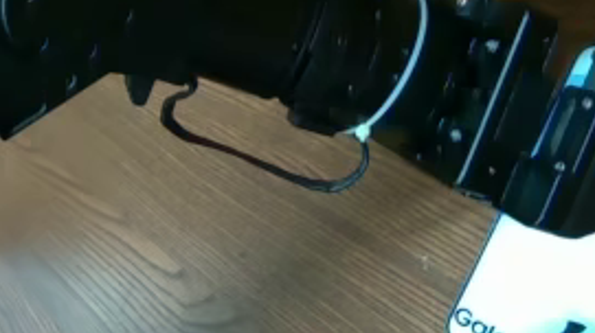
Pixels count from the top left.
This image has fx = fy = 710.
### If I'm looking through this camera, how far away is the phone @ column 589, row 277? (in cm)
Close to 33.0 cm.

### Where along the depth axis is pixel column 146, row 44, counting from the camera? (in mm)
195 mm from the camera.

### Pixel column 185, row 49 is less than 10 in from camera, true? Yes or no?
Yes.

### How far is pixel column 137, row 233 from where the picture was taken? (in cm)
About 56.9 cm from the camera.

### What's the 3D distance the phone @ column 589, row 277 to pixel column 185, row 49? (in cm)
Straight line: 22.2 cm.

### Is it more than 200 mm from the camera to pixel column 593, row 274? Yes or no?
Yes.

